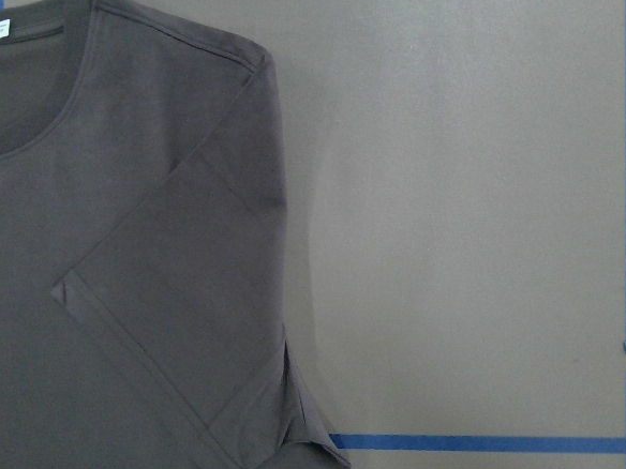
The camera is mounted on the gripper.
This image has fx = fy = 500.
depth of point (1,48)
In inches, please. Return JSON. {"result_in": 12.9}
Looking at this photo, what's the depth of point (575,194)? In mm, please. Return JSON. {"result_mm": 298}
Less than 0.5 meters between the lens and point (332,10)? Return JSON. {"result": true}
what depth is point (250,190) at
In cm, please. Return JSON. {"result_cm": 31.3}
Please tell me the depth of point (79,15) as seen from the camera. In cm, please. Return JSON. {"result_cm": 32.1}
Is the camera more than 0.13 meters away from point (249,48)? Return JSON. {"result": true}
